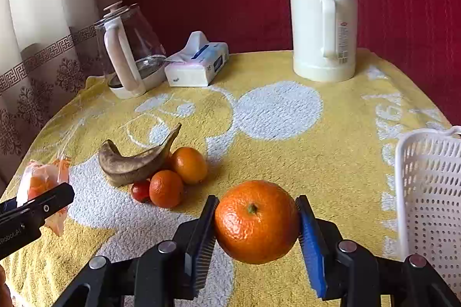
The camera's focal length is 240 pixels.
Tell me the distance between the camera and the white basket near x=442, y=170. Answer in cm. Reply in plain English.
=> In camera coordinates, the white basket near x=442, y=170 has a depth of 17.9 cm.
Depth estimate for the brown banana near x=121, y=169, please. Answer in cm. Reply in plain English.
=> The estimated depth of the brown banana near x=121, y=169 from the camera is 21.8 cm.
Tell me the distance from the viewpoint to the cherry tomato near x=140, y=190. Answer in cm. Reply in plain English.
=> The cherry tomato near x=140, y=190 is at a depth of 22.9 cm.
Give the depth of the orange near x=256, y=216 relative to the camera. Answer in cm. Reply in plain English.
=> From the lens, the orange near x=256, y=216 is about 9.3 cm away.
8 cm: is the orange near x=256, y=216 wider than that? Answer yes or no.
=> No.
